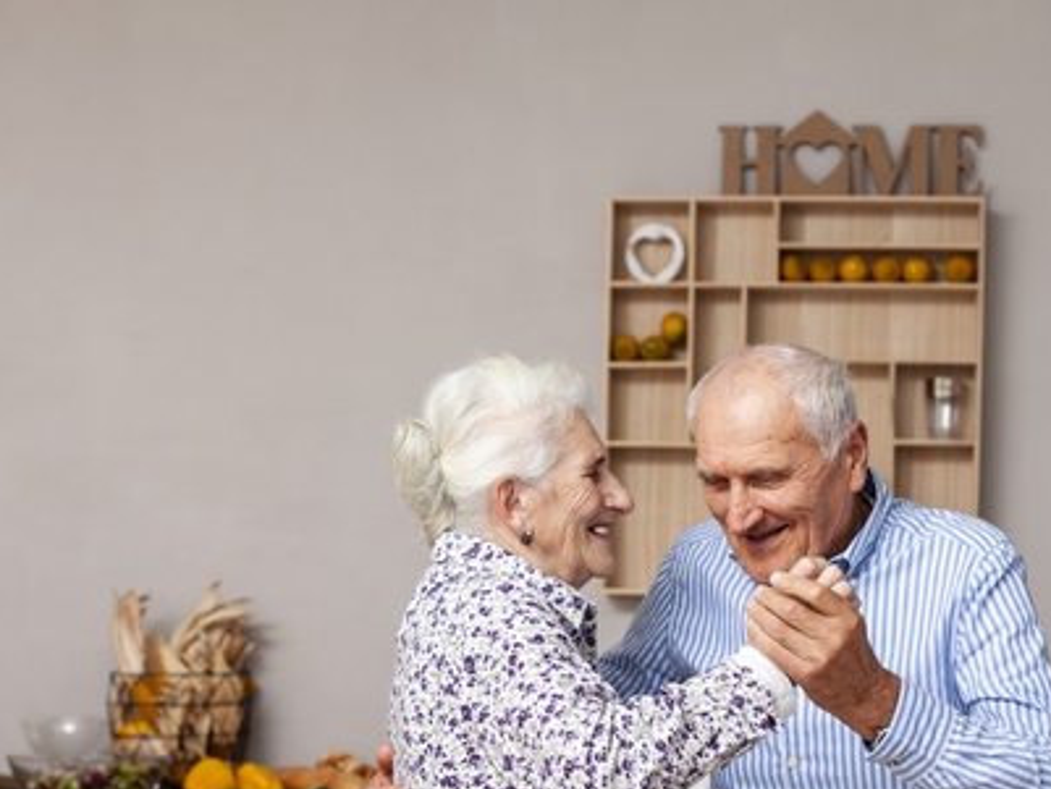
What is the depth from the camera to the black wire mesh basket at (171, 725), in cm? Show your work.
Opposite edges: (107, 720), (250, 720)
Physical size across the view ≈ 30.5 cm
Size in the image = 250 - 107 = 143 px
Focal length ≈ 1950 px
Distance = focal length × physical size / size in the image = 1950 × 30.5 / 143 = 415.9 cm
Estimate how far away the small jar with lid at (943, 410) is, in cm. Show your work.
Opposite edges: (945, 375), (945, 439)
Physical size across the view ≈ 13.5 cm
Size in the image = 439 - 375 = 64 px
Distance = focal length × physical size / size in the image = 1950 × 13.5 / 64 = 411.3 cm
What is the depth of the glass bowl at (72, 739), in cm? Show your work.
Opposite edges: (28, 745), (108, 735)
Physical size across the view ≈ 16.9 cm
Size in the image = √((108 - 28)² + (745 - 735)²) = 81 px
Distance = focal length × physical size / size in the image = 1950 × 16.9 / 81 = 406.9 cm
